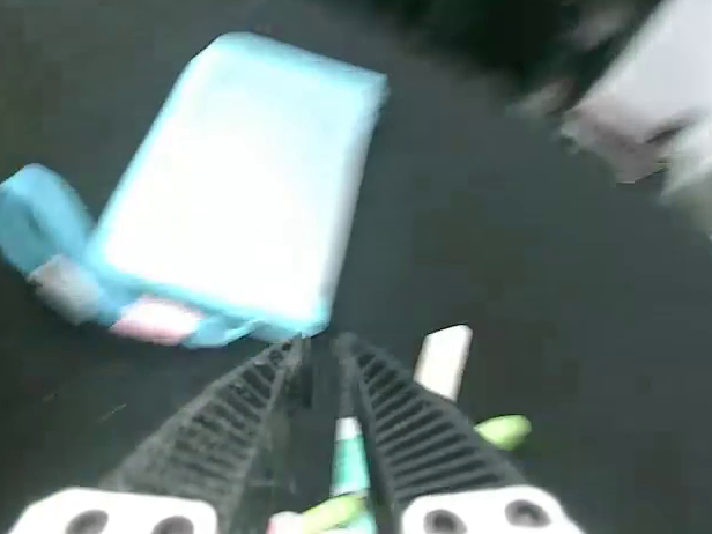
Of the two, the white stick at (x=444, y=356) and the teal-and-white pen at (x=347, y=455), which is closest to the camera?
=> teal-and-white pen
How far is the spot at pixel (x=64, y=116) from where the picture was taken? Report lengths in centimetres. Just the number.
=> 30
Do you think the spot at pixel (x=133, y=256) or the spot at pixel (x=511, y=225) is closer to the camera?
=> spot at pixel (x=133, y=256)
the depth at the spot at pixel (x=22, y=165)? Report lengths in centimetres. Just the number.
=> 29
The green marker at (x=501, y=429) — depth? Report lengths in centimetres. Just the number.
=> 29
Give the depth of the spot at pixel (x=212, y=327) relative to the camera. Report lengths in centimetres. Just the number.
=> 28
